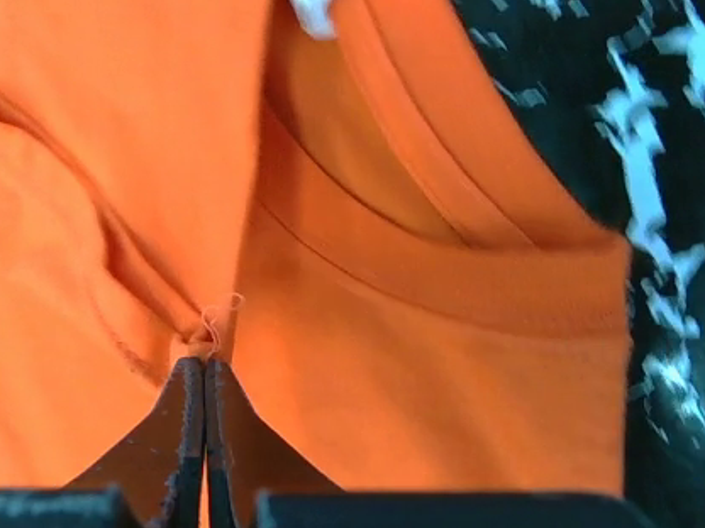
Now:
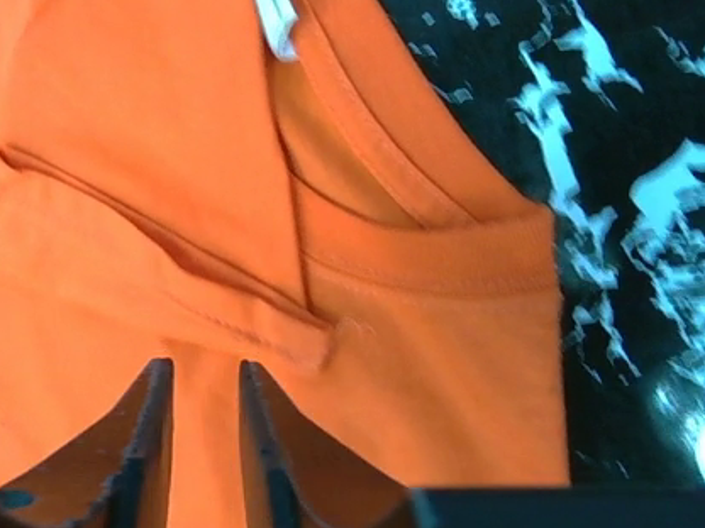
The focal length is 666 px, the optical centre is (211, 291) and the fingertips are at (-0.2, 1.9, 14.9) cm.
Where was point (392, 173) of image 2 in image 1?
[435, 178]
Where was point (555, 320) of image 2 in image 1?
[621, 370]
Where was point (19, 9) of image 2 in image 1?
out of view
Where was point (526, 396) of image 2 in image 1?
[578, 451]
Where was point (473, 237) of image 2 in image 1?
[529, 264]
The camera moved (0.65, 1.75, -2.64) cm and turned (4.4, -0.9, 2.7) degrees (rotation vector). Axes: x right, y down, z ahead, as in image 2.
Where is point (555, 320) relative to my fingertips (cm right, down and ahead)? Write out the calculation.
Same point in image 1: (621, 370)
Lens distortion: small
Corrected for the turn = (621, 370) rotated by (-4.4, 0.9, -2.7) degrees = (645, 403)
Parallax in x = 645 − 555 = 90 px
Pixels from centre = 645 − 211 = 434 px
Depth = (focal length × move right − pixels from centre × move ahead) ÷ parallax = (666 × 0.65 − 434 × (-2.64)) ÷ 90 = (432.9 − (-1145.76)) ÷ 90 = 1578.66 ÷ 90 = 17.5 cm
Right of the camera = (x − centre x) × depth ÷ focal length = (555 − 211) × 17.5 ÷ 666 = 9.0 cm
Down from the camera = (y − centre y) × depth ÷ focal length = (320 − 291) × 17.5 ÷ 666 = 0.8 cm
Offset = (right, down, depth) − fingertips = (9.0, 0.8, 17.5) − (-0.2, 1.9, 14.9) = (9.2, -1.1, 2.6) cm
Is that point where the fingertips would close? no
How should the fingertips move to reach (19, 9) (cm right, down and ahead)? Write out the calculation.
Same point in image 1: out of view, so can't triangulate
Depth ≈ 25.9 cm
Right of the camera ≈ -7.6 cm
Down from the camera ≈ -11.1 cm
Offset = (right, down, depth) − fingertips = (-7.6, -11.1, 25.9) − (-0.2, 1.9, 14.9) = (-7.4, -13.0, 11.0) cm
Is that point where the fingertips would close? no
